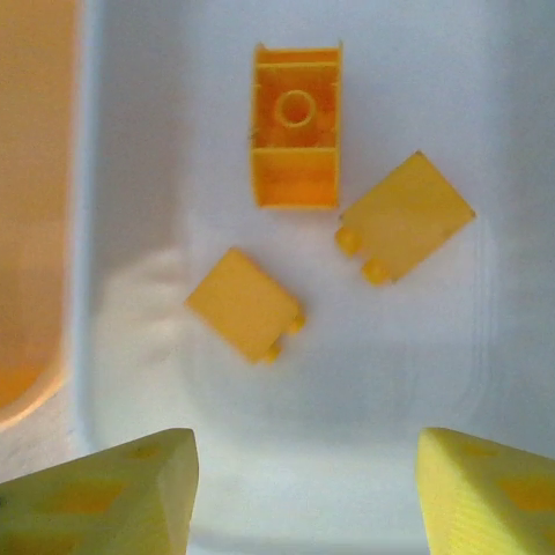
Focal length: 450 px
Facing the lens head-on, would the yellow lego located at (x=414, y=211) be off to your left or right?
Left
Want the orange plastic bin located at (x=0, y=54) farther from the image centre? Push it from which side, left or right?
Right
If a pan meant to centre the yellow lego located at (x=414, y=211) went the wrong way, which edge of the view would the yellow lego located at (x=414, y=211) drift toward, left or right?
Right
